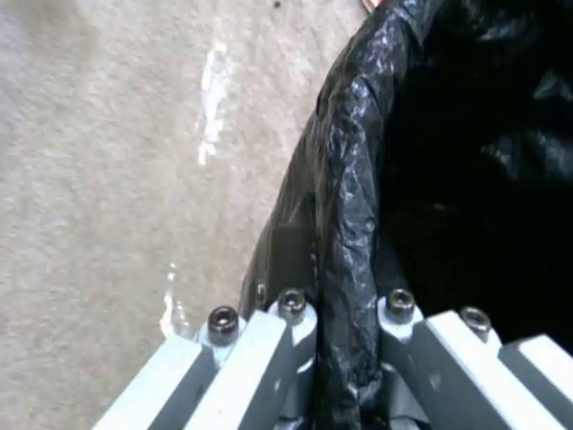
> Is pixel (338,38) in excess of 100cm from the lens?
No.
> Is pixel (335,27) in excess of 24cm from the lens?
Yes.
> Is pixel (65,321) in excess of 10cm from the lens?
Yes.
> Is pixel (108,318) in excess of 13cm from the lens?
Yes.
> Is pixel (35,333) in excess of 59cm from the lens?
No.
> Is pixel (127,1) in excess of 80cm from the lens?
No.
